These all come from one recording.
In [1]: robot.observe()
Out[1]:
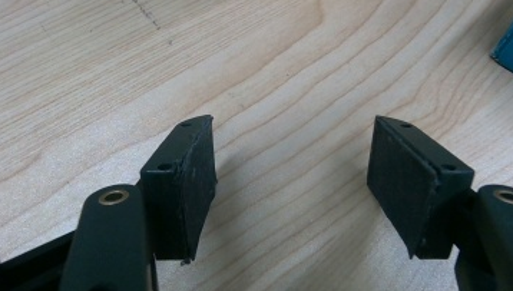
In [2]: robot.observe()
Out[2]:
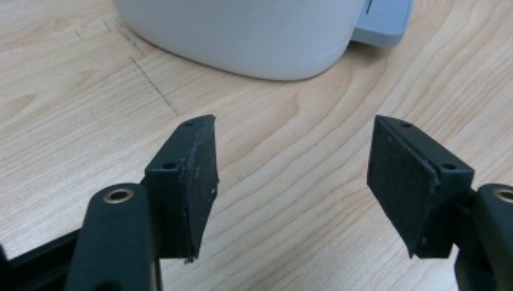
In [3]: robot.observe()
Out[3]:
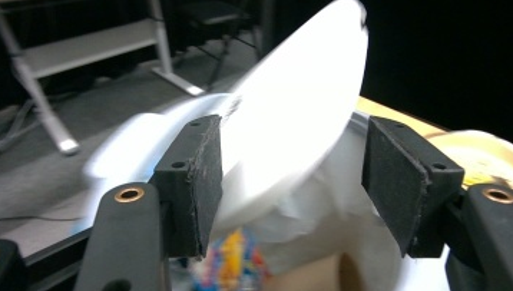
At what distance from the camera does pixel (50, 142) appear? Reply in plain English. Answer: From where the picture was taken, pixel (50, 142) is about 1.651 meters away.
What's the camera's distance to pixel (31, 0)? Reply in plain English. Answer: From the viewpoint of this photo, pixel (31, 0) is 1.634 meters away.
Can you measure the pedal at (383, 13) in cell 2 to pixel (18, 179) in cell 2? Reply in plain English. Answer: Measured in 3D, the distance from the pedal at (383, 13) in cell 2 to pixel (18, 179) in cell 2 is 0.239 meters.
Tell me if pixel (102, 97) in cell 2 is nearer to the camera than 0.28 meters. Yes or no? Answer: Yes.
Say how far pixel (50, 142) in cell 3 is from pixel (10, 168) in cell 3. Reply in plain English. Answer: The distance of pixel (50, 142) in cell 3 from pixel (10, 168) in cell 3 is about 0.212 meters.
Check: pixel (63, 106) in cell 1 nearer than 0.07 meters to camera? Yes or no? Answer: No.
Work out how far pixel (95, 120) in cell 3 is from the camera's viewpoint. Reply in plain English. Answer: The distance between the lens and pixel (95, 120) in cell 3 is 1.802 meters.
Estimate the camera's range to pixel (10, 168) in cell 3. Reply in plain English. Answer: The image puts pixel (10, 168) in cell 3 at a depth of 1.501 meters.
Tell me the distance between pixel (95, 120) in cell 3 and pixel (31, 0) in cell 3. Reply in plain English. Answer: Measured point to point, pixel (95, 120) in cell 3 and pixel (31, 0) in cell 3 are 0.660 meters apart.
